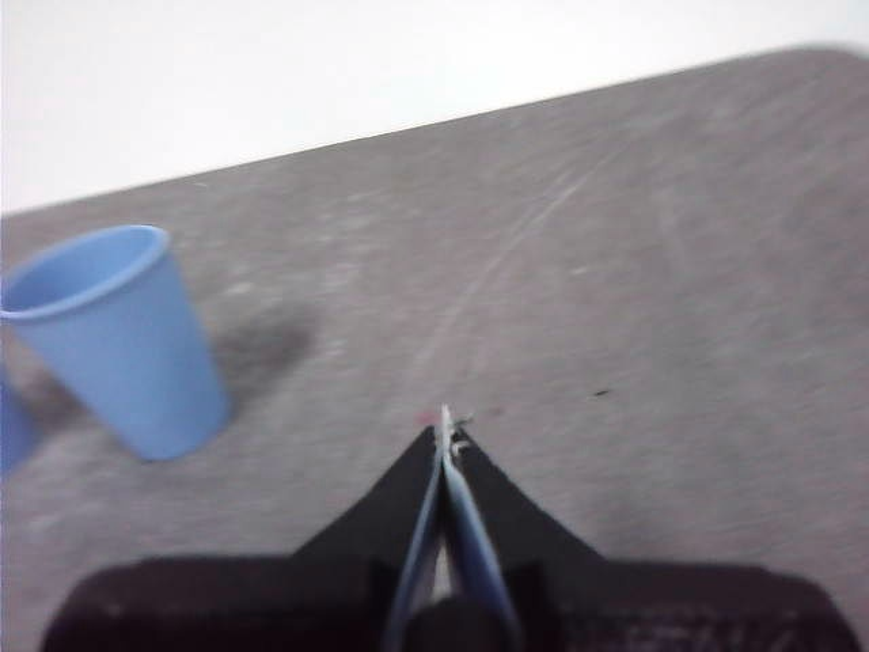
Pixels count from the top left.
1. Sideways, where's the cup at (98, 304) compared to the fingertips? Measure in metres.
Left: 0.152 m
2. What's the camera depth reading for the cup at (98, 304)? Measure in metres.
0.270 m
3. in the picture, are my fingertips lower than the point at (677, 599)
No
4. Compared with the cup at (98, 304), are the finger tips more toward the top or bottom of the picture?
Bottom
